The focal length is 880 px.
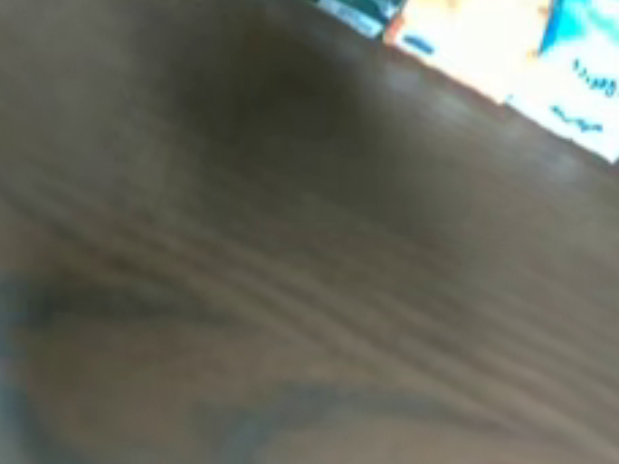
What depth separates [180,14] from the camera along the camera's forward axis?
11.89 inches

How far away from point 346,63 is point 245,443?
137mm

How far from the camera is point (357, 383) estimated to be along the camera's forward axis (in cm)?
29.4

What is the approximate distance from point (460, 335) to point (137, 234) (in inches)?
4.56

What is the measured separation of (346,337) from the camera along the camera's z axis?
0.30 m

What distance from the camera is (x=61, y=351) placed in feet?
0.88

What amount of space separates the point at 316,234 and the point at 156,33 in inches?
3.45

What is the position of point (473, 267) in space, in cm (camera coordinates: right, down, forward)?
(5.8, 1.2, 31.5)

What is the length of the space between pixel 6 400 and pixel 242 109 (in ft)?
0.40

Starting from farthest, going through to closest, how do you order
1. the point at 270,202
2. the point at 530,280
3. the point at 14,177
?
the point at 530,280, the point at 270,202, the point at 14,177

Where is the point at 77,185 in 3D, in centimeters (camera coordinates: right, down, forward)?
(-7.4, -1.5, 28.0)

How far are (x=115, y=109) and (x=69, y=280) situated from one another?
58 mm

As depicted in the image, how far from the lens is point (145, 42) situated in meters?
0.30

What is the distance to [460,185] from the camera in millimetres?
320

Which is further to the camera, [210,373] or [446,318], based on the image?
[446,318]

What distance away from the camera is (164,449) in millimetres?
271

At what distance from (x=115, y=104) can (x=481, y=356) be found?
0.15 meters

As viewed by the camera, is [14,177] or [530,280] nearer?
[14,177]

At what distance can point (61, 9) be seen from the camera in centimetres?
29.0

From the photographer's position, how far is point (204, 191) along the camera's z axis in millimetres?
292

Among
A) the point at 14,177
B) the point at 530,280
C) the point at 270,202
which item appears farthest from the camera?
the point at 530,280

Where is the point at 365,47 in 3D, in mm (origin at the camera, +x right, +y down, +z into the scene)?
(20, -68, 321)
